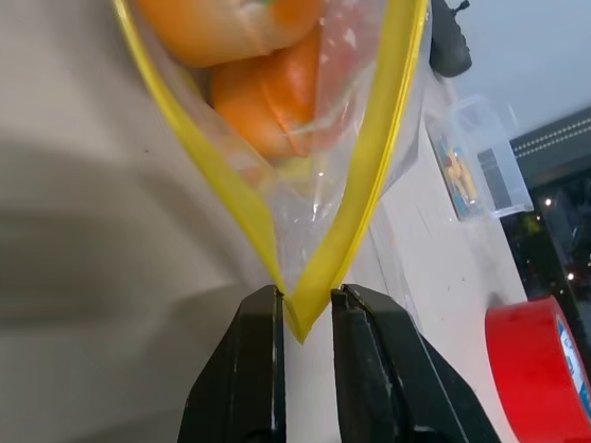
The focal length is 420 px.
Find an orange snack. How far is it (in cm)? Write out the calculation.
Pixel: (263, 94)
Endpoints: (211, 90), (315, 90)
Span in the image = 315 - 211 = 104 px
Physical span: about 3.0 cm
Depth = focal length * physical span / span in the image = 420 * 3.0 / 104 = 12.1 cm
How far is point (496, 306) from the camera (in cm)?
33.5
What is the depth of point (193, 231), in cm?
10.5
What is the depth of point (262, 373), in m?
0.065
